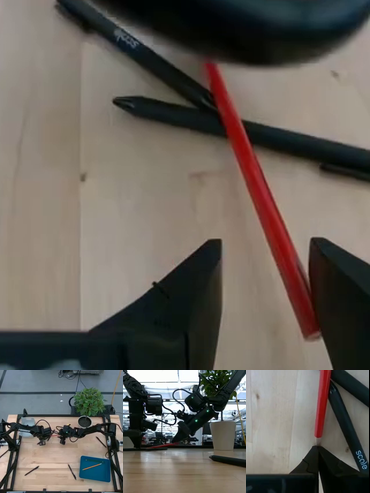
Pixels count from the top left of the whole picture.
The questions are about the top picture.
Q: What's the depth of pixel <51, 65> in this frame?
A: Estimated at 21.1 cm.
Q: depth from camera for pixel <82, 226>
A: Close to 15.7 cm.
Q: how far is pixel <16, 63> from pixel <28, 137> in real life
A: I get 5.5 cm.
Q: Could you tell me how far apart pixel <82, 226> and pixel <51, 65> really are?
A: roughly 10.2 cm
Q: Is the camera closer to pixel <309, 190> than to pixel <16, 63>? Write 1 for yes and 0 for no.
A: 1
